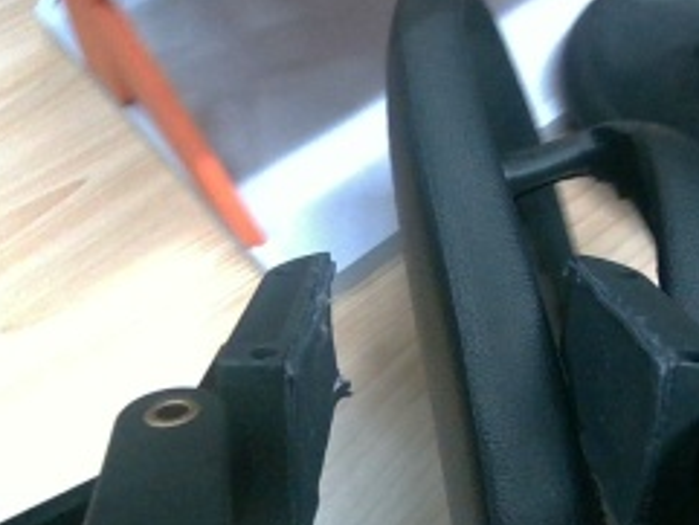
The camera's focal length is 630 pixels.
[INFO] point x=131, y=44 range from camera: 20.8 cm
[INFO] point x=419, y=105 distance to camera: 13.1 cm
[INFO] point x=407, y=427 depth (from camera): 19.7 cm
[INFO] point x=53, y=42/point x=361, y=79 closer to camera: Point x=361, y=79
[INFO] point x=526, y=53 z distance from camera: 27.9 cm
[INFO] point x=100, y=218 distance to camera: 27.1 cm
